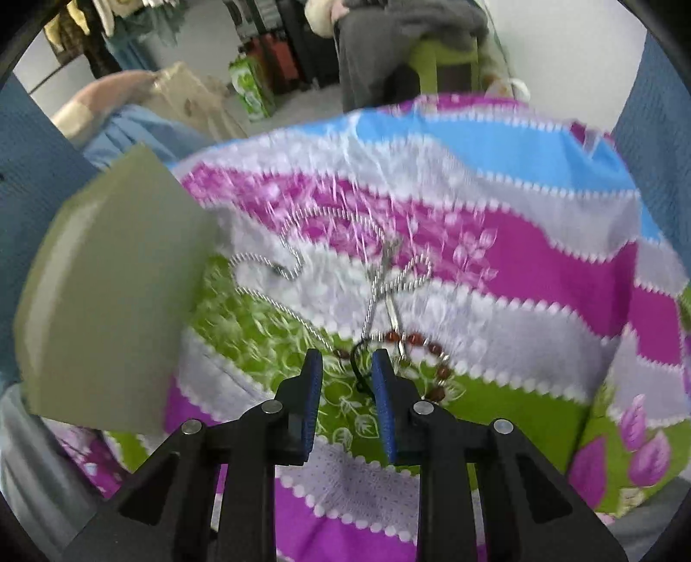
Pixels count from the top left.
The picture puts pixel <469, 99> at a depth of 0.214 meters.
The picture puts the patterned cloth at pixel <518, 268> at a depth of 0.143 meters.
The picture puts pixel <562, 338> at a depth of 0.114 meters.
